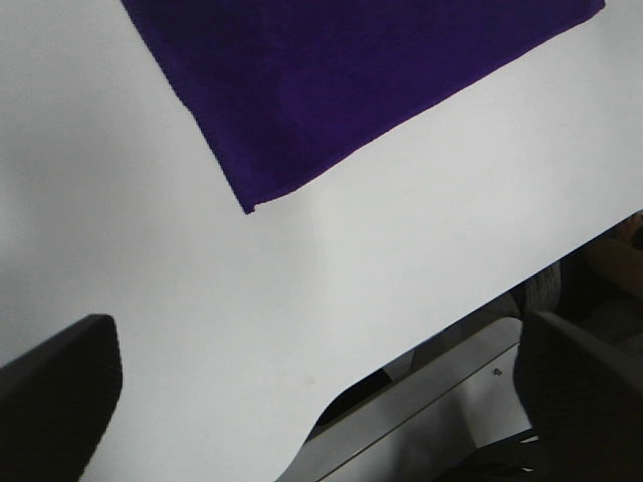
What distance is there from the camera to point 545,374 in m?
0.109

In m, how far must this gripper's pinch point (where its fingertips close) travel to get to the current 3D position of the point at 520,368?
0.049

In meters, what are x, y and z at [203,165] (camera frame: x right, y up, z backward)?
(-0.052, 0.024, -0.223)

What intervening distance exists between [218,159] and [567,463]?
0.572 feet

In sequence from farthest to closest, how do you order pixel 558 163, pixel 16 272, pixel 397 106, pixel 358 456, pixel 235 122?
1. pixel 358 456
2. pixel 558 163
3. pixel 397 106
4. pixel 235 122
5. pixel 16 272

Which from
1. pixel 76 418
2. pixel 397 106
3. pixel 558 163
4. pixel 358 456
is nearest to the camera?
pixel 76 418

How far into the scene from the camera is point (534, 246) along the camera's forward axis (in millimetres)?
334

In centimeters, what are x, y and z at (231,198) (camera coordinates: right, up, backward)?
(-4.1, 1.0, -23.0)

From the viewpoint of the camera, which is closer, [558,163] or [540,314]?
[540,314]

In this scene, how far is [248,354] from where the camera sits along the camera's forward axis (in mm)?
234

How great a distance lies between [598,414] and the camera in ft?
0.301

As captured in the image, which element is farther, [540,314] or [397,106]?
[397,106]

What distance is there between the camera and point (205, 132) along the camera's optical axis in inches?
8.75

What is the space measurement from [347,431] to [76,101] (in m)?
0.359

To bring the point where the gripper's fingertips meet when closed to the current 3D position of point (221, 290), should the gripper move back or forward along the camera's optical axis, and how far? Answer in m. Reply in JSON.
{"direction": "forward", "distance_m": 0.107}

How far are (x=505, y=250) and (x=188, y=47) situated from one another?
226mm

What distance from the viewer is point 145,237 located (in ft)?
0.693

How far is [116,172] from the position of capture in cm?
20.6

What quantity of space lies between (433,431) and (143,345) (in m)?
0.362

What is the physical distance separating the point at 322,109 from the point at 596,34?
238 millimetres

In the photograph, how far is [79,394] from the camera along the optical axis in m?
0.101

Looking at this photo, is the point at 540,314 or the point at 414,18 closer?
the point at 540,314

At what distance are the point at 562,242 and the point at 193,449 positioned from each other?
0.271m

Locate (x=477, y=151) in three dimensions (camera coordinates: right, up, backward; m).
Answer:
(0.097, 0.042, -0.307)

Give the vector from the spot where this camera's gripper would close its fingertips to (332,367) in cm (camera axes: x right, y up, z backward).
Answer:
(0.6, -4.5, -13.7)

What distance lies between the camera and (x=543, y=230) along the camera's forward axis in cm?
33.8

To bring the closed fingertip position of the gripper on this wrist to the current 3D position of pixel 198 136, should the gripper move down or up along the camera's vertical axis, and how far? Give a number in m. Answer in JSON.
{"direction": "up", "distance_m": 0.069}
